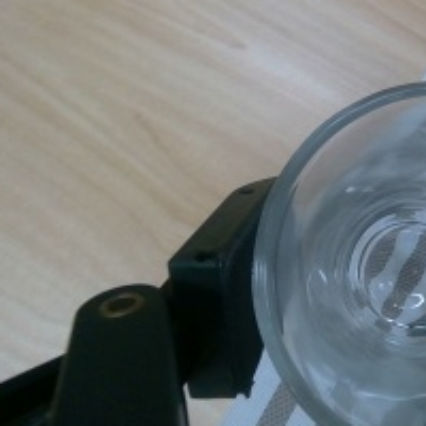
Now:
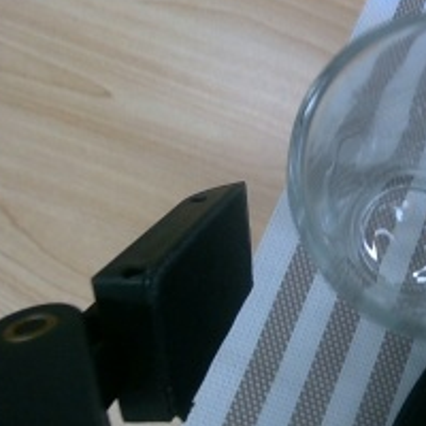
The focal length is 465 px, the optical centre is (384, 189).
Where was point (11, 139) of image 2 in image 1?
[159, 71]
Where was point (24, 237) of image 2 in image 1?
[163, 154]
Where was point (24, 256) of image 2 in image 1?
[162, 169]
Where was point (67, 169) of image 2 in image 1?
[203, 103]
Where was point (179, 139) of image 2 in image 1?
[299, 94]
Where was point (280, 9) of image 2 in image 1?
[393, 0]
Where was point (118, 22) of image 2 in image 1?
out of view
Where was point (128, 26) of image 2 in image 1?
out of view
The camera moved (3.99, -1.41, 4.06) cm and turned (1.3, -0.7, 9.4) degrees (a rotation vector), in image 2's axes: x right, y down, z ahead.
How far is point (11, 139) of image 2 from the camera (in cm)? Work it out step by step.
Same point in image 1: (159, 71)
Lens distortion: too large to triangulate
Depth: about 19.5 cm
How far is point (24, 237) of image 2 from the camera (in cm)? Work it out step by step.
Same point in image 1: (163, 154)
Lens distortion: too large to triangulate
Depth: about 18.5 cm
